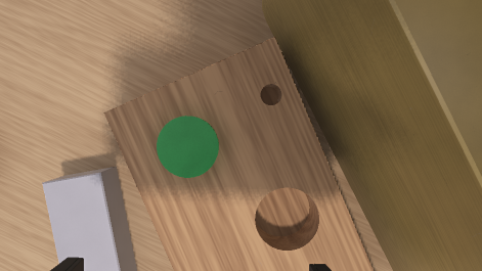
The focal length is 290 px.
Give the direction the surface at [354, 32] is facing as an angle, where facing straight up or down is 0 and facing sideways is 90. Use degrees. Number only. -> 90
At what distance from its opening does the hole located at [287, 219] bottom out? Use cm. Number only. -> 2.6
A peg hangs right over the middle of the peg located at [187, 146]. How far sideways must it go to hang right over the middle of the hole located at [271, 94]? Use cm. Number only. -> 6.9
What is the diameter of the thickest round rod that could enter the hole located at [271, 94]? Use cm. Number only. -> 1.5
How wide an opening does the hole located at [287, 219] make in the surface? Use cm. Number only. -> 4.6
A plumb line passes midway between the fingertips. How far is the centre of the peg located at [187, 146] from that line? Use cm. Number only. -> 6.0
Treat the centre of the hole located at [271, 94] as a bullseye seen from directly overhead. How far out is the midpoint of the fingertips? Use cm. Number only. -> 10.5
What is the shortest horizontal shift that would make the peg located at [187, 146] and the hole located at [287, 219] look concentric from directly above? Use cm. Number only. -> 8.8
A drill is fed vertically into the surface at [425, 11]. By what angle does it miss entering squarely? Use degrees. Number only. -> 0
